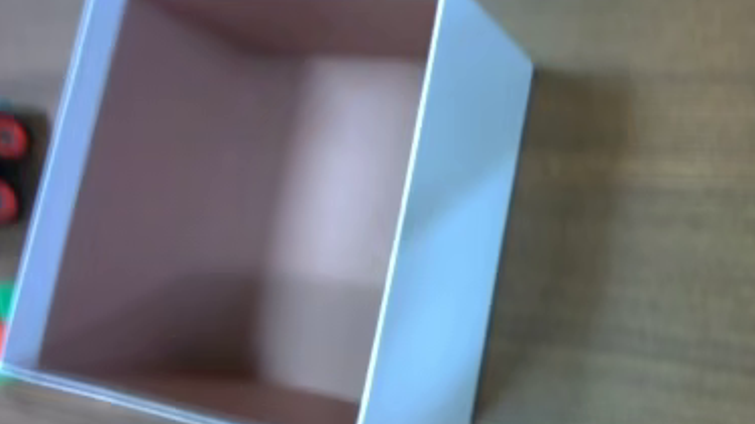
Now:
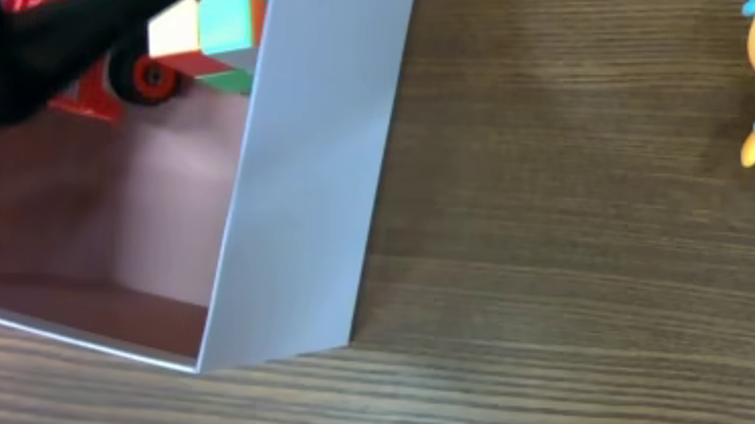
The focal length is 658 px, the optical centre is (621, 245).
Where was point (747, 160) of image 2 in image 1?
out of view
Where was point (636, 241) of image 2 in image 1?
[706, 333]
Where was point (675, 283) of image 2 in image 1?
[743, 378]
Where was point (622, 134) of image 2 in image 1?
[697, 230]
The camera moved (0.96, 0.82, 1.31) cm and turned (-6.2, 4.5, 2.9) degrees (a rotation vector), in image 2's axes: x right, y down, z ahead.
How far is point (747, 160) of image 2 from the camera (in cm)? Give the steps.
Match in image 1: out of view, so can't triangulate
Estimated depth ~ 26.1 cm
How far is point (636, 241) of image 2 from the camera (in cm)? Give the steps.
Match in image 1: (706, 333)
Lens distortion: small
With the camera's turn undone = (706, 333) rotated by (6.2, -4.5, -2.9) degrees = (656, 258)
Disparity in x = 656 - 636 = 20 px
Pixels from centre = 656 - 621 = 35 px
Depth = (focal length * move right - pixels from centre * move ahead) / disparity = (658 * 0.96 - 35 * 1.31) / 20 = (631.68 - 45.85) / 20 = 585.83 / 20 = 29.3 cm
